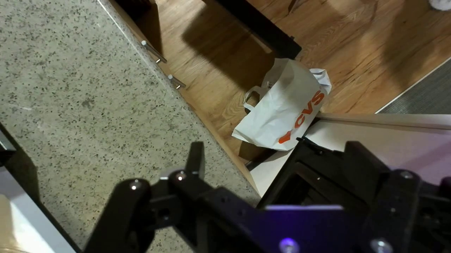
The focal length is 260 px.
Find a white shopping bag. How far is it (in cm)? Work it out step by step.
Pixel: (293, 91)
Edges: (257, 146), (302, 66)
Size in the image = sqrt((302 - 257)^2 + (146 - 66)^2) = 92 px
Physical size: about 33.5 cm
Distance = focal length * physical size / size in the image = 260 * 33.5 / 92 = 94.7 cm
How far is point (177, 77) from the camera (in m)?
1.184
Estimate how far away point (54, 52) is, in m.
0.381
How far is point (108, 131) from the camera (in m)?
0.389
